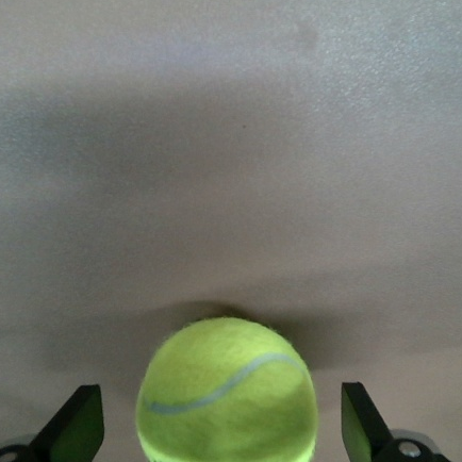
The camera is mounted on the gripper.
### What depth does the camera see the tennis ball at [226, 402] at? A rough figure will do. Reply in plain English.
It's about 13 cm away.

